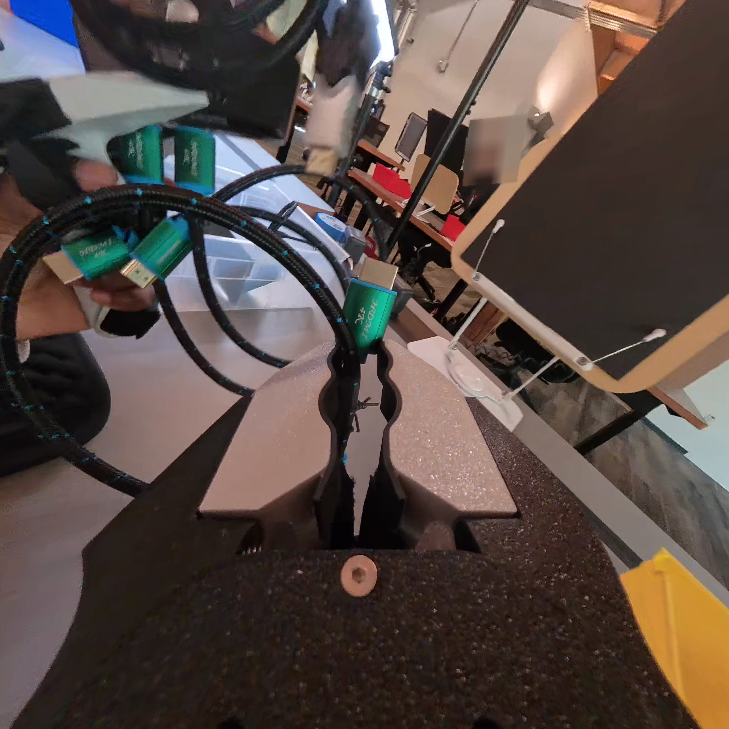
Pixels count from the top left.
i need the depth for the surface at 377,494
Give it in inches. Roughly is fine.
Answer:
The surface at 377,494 sits about 11 inches away.
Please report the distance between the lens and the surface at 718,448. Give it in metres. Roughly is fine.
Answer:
It's about 3.30 metres away.
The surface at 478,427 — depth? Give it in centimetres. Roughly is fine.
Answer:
8 centimetres or so.
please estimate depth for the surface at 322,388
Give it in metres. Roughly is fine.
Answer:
Somewhere near 0.10 metres.
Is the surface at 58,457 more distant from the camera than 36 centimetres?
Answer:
no
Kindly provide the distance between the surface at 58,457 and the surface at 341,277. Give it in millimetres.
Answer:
Just about 254 millimetres.
